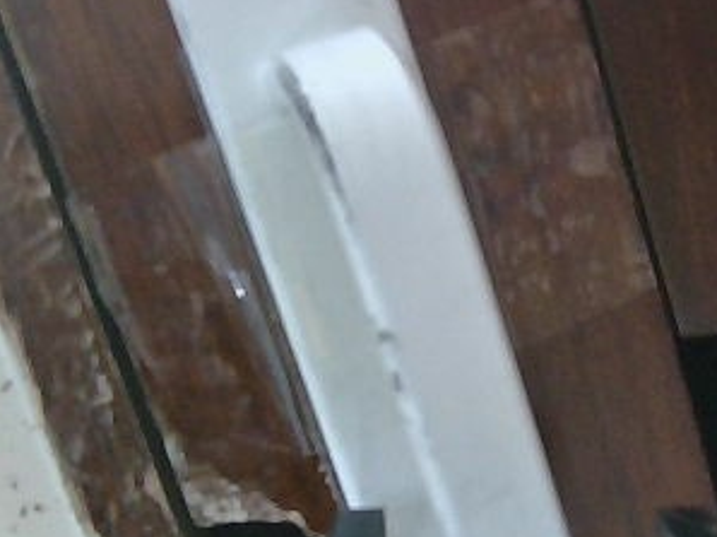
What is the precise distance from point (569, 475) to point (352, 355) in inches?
1.73

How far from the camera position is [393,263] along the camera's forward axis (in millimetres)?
129

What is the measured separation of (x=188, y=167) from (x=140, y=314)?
21 millimetres

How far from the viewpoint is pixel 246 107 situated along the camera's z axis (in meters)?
0.154

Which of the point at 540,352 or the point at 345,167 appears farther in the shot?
the point at 540,352

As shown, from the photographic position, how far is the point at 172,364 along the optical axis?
16.1cm

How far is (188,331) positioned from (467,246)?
49 millimetres

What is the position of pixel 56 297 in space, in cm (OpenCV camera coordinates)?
(-4.1, 0.4, 15.7)

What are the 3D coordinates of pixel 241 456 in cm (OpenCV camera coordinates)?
(-1.7, 2.7, 16.4)

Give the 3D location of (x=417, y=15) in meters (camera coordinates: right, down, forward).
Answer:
(0.009, -0.036, 0.162)

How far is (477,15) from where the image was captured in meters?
0.164

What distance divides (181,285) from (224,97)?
0.027 meters

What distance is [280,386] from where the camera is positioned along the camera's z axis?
0.535 ft

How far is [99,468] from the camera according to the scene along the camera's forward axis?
0.160 m

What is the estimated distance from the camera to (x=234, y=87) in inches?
6.06

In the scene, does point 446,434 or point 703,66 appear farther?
point 703,66

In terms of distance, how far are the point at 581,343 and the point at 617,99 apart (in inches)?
1.49

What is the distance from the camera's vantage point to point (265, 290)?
161 mm

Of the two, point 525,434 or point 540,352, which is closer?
point 525,434

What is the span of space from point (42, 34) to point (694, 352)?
108mm

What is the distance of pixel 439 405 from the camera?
131 millimetres
